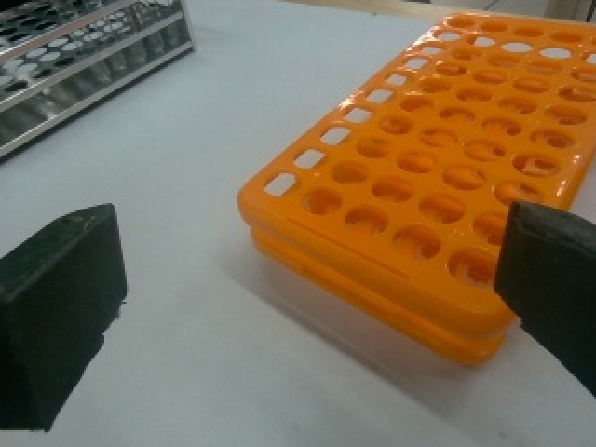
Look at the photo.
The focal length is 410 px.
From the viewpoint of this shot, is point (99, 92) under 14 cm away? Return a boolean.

false

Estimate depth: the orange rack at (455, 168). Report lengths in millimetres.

~186 mm

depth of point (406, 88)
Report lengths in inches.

~9.3 in

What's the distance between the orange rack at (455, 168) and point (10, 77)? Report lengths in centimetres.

~33.5 cm

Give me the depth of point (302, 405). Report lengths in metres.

~0.167 m

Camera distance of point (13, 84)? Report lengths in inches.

~12.2 in

